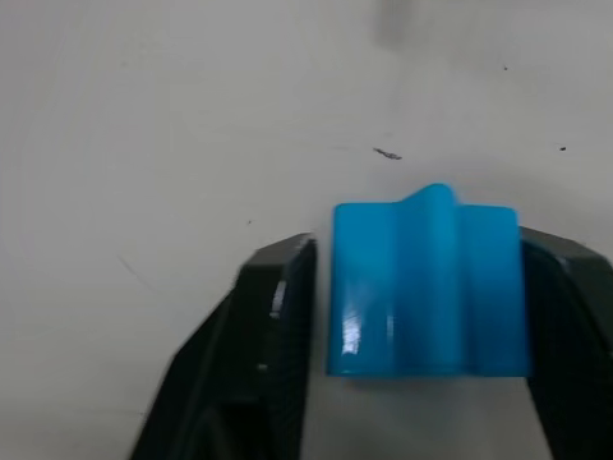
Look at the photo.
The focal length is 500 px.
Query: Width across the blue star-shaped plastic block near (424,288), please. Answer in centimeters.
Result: approx. 3.3 centimeters
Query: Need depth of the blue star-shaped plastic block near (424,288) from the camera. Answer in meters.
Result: approx. 0.079 meters
